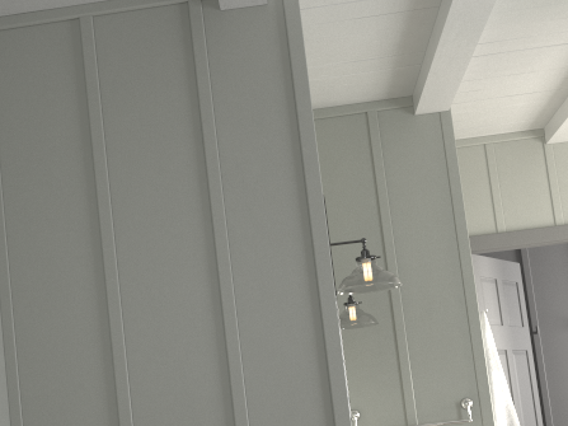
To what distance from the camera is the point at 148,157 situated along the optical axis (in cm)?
401

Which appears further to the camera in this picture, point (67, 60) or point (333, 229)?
point (333, 229)

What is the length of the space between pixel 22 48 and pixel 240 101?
83 cm

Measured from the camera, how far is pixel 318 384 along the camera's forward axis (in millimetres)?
3845

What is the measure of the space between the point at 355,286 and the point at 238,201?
1.65ft

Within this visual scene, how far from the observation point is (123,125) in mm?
4037

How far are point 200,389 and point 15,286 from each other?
0.76m

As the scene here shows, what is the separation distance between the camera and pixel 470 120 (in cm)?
647

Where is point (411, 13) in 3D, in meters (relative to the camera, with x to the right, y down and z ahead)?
(0.50, -0.80, 4.69)

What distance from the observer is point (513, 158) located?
22.4 ft

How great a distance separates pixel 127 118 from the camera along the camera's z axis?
404cm

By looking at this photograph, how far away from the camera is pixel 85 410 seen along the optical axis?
12.6 feet

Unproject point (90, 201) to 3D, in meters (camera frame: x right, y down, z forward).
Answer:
(-0.69, -0.04, 3.99)

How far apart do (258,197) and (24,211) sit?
2.76 ft

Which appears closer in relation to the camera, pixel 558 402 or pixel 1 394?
pixel 1 394

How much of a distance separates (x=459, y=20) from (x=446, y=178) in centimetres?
134

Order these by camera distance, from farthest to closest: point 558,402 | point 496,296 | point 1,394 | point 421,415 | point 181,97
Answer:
point 558,402 > point 496,296 > point 421,415 > point 181,97 > point 1,394

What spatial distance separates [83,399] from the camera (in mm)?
3850

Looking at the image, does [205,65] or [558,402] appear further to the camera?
[558,402]

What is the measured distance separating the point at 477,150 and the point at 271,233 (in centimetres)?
316

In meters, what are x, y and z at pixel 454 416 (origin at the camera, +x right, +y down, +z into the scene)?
(0.83, 1.00, 5.55)

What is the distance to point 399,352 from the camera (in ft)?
18.4

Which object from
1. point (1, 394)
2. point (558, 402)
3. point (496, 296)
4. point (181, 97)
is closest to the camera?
point (1, 394)
